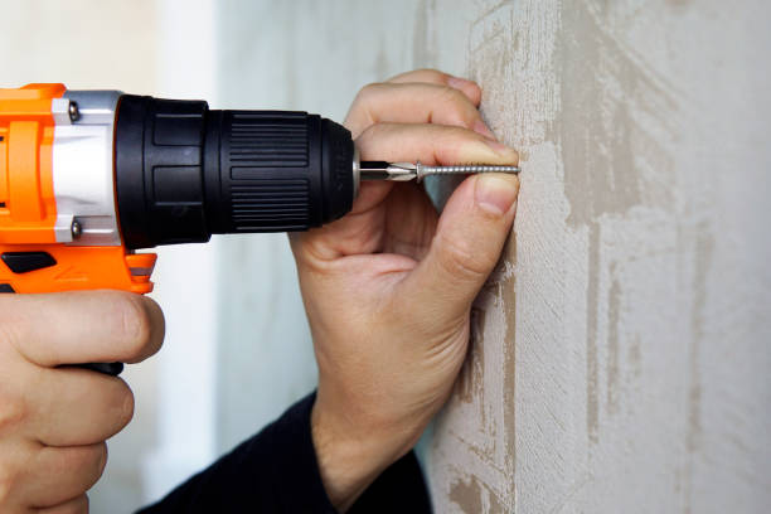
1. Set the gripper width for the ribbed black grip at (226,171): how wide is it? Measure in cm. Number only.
4.3
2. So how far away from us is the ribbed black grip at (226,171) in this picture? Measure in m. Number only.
0.304
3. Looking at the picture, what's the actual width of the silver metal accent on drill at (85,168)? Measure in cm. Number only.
2.1
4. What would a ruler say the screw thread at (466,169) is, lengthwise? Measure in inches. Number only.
1.4
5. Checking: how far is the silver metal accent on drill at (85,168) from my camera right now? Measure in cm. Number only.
30.1
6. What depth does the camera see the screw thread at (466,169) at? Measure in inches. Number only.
12.1
